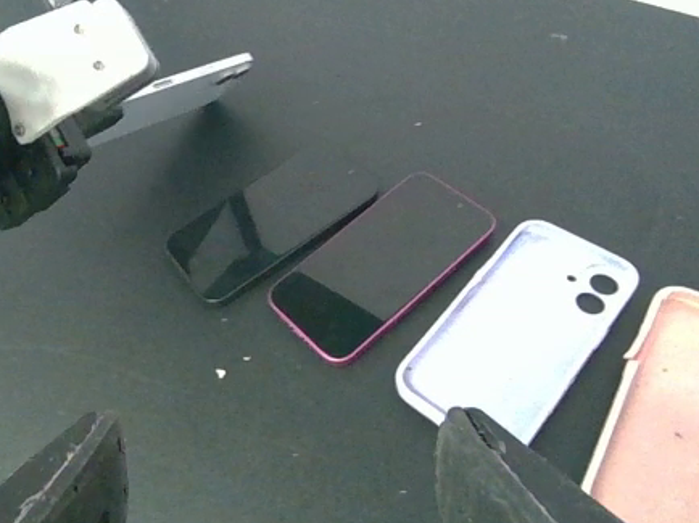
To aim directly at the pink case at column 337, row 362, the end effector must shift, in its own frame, down.
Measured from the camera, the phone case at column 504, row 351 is 35.8 centimeters away.
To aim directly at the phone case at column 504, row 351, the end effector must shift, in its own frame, down.
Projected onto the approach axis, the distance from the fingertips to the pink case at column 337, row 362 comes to 22.5 centimeters.
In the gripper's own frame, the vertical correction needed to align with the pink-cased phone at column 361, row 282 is 13.5 centimeters down.
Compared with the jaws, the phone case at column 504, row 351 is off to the right.
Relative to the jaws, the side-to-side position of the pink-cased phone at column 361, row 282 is 5.3 centimeters right.
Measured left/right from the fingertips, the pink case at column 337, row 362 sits 3.6 centimeters right.
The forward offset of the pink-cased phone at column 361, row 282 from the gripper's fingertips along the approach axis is 27.1 centimeters.
